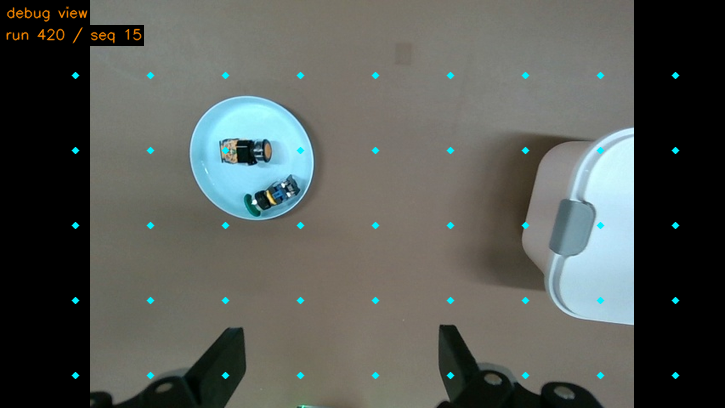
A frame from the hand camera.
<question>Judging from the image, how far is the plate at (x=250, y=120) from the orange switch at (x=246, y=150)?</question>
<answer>5.3 cm</answer>
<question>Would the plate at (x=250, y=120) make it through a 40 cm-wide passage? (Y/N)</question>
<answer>Y</answer>
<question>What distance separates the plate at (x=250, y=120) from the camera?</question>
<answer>49.3 cm</answer>
